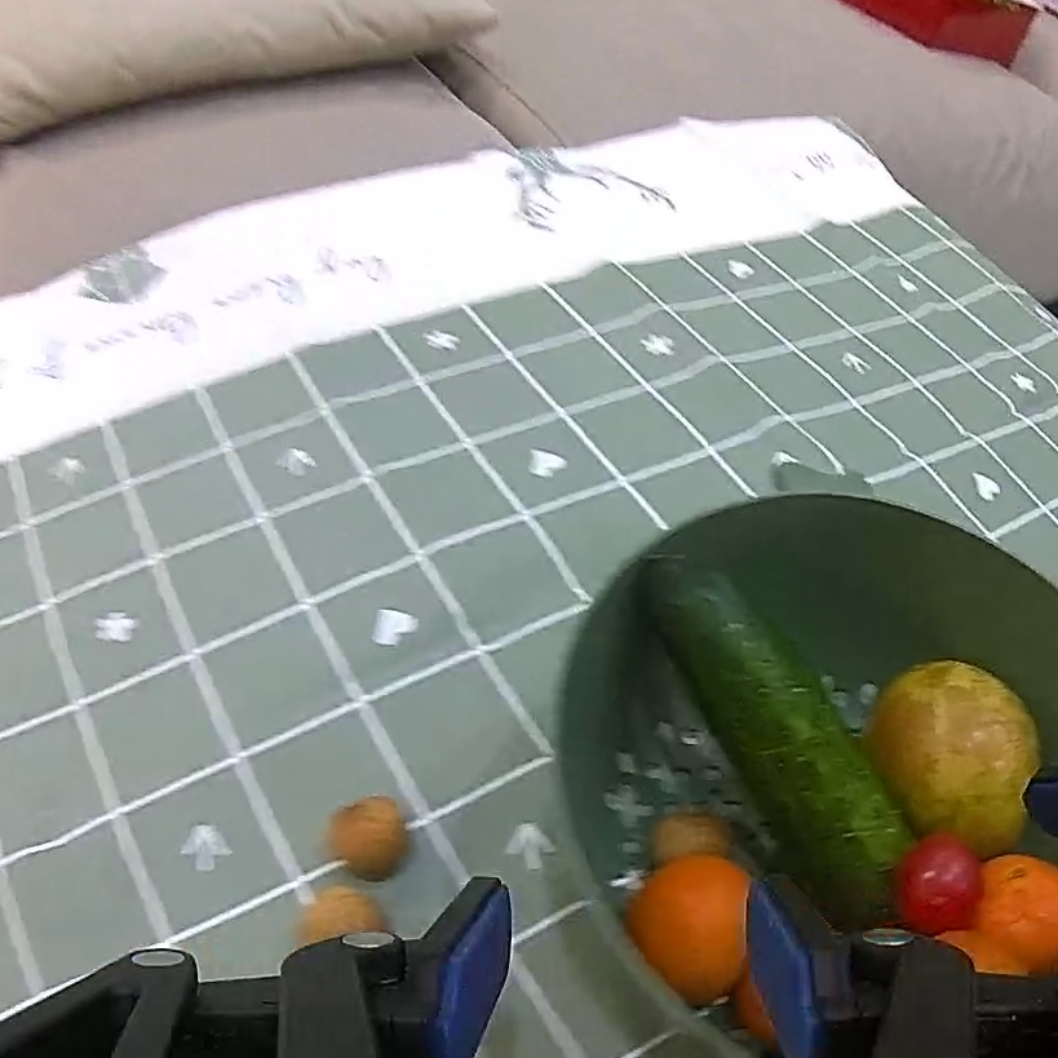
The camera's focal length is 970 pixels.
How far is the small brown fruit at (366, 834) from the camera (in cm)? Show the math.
Physical span ≈ 2.5 cm
Edge pixels: (356, 802), (381, 878)
Span in the image = √((381 − 356)² + (878 − 802)²) = 80 px
Distance = focal length × physical span / span in the image = 970 × 2.5 / 80 = 30.3 cm
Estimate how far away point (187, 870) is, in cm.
28.4
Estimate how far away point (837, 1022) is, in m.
0.099
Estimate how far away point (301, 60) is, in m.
0.567
